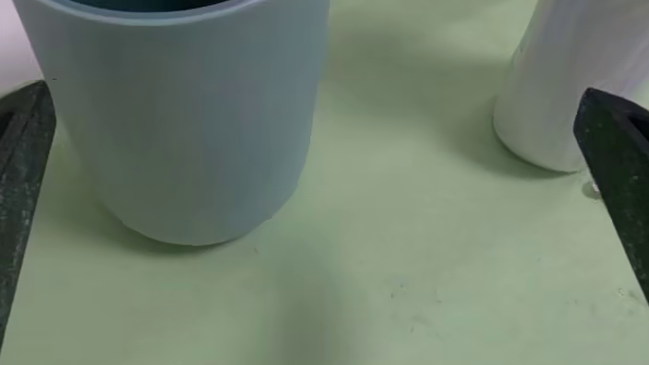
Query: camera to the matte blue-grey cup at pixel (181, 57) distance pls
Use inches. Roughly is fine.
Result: 5 in
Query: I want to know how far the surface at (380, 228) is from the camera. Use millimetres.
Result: 221 mm
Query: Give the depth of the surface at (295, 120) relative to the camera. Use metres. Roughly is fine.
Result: 0.17 m
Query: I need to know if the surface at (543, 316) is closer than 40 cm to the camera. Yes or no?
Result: yes
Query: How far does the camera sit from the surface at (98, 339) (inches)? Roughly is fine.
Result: 8 in
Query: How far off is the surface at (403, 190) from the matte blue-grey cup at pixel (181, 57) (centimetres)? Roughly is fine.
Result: 12 cm
